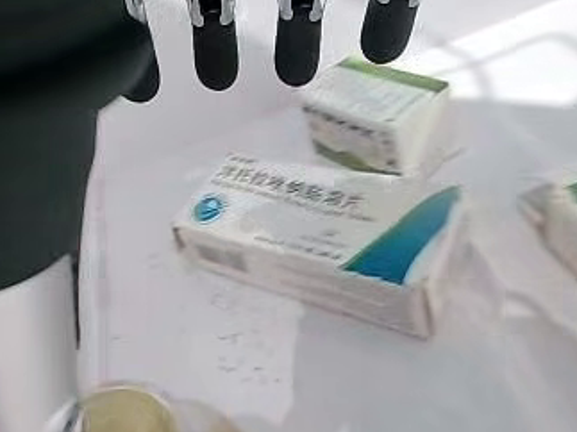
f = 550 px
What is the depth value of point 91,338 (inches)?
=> That's 10.2 inches.
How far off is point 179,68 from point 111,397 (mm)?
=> Looks like 226 millimetres.
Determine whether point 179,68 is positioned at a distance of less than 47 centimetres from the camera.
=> yep
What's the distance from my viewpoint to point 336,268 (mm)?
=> Point 336,268 sits about 214 millimetres away.
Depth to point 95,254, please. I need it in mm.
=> Approximately 297 millimetres.
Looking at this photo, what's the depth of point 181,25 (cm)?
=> The camera is 30.2 centimetres from point 181,25.
